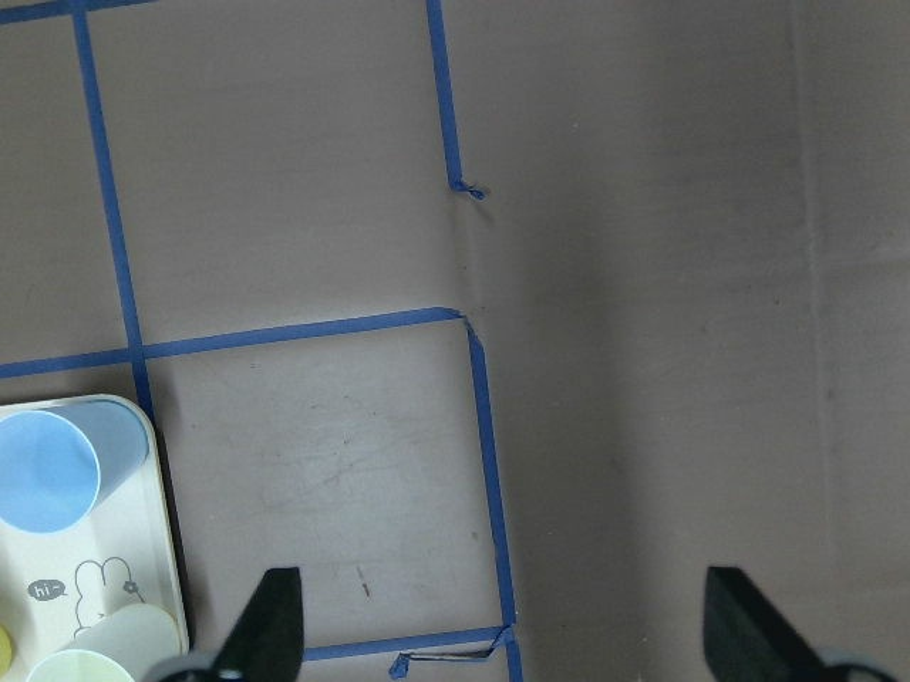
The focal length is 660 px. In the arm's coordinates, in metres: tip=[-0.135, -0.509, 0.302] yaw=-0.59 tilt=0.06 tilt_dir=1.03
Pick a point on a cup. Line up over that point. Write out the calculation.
Cup: pixel (67, 455)
Where the gripper would land: (481, 402)
Error right in the picture ~ -0.293 m
Error up in the picture ~ -0.029 m
Picture right, in the arm's axes = (cos(yaw), sin(yaw)) = (cos(-0.59), sin(-0.59)) = (0.831, -0.556)
Picture up, in the arm's axes = (-sin(yaw), cos(yaw)) = (0.556, 0.831)
Move = error right * picture right + error up * picture up = -0.293 * (0.831, -0.556) + (-0.029) * (0.556, 0.831) = (-0.260, 0.139) m
Target = tip + move = (-0.135, -0.509) + (-0.260, 0.139) = (-0.395, -0.370) m
Distance to move = sqrt((-0.260)**2 + 0.139**2) = 0.295 m
Lined up before the move (within 0.02 m)? 0.295 >= 0.02, so no
